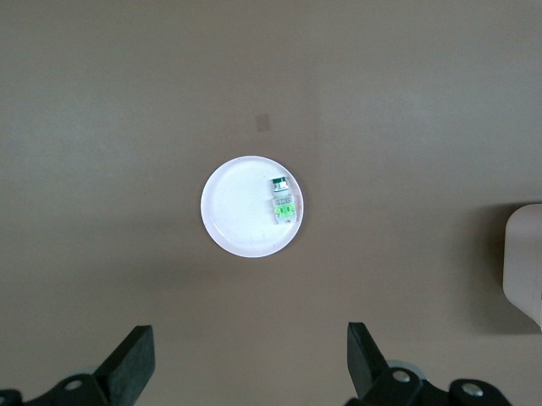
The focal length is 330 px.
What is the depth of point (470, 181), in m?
0.591
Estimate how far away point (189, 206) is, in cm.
60.8
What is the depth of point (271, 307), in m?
0.631
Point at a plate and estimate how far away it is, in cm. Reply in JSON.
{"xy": [238, 213], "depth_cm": 60.6}
